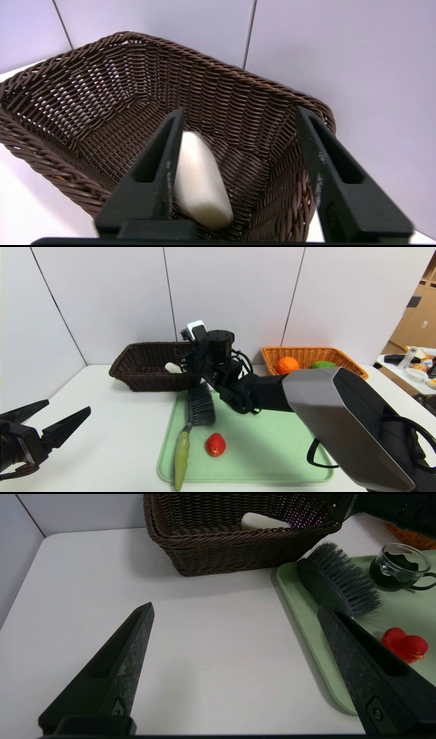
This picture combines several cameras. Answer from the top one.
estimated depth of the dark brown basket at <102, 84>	0.306 metres.
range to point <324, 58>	0.212 metres.
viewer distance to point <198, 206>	0.219 metres.
